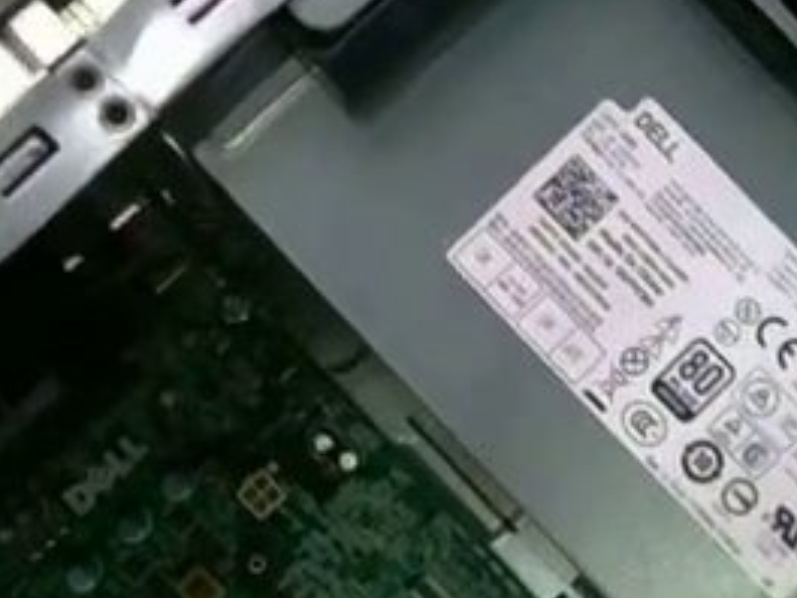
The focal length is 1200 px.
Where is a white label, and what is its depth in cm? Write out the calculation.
Location: (632, 264)
Edge pixels: (612, 431), (796, 252)
Apparent size = √((796 - 612)² + (431 - 252)²) = 257 px
True size ≈ 4.2 cm
Depth = focal length × true size / apparent size = 1200 × 4.2 / 257 = 19.6 cm
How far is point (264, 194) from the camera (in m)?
0.19
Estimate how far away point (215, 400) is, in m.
0.33
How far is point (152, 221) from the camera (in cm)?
30.0
